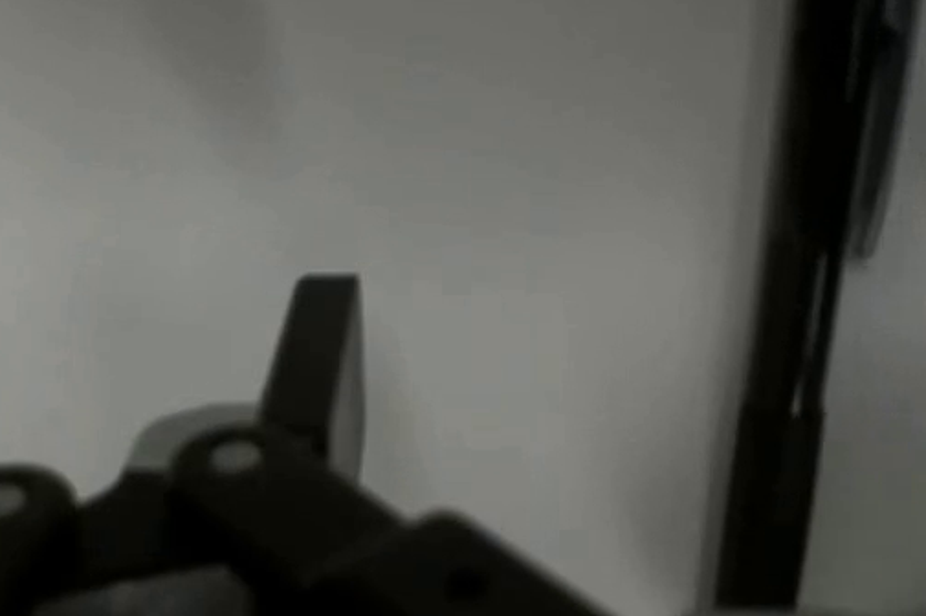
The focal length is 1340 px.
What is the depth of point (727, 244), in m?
0.185
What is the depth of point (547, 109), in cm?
18.1
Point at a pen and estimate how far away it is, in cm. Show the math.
Position in the image: (842, 65)
Endpoints: (770, 191), (882, 207)
Size in pixels = √((882 − 770)² + (207 − 191)²) = 113 px
True size ≈ 1.5 cm
Depth = focal length × true size ÷ size in pixels = 1340 × 1.5 ÷ 113 = 17.8 cm
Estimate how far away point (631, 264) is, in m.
0.187
